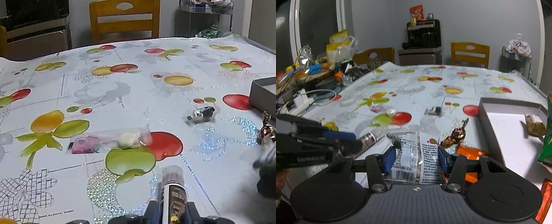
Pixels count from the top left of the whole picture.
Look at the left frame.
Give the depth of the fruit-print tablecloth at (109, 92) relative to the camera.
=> I'd say 40.1 cm.
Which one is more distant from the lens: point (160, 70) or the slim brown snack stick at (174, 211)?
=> It's point (160, 70).
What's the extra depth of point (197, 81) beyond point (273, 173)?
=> Around 27.8 cm, I think.
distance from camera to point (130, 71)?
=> Approximately 49.2 cm.
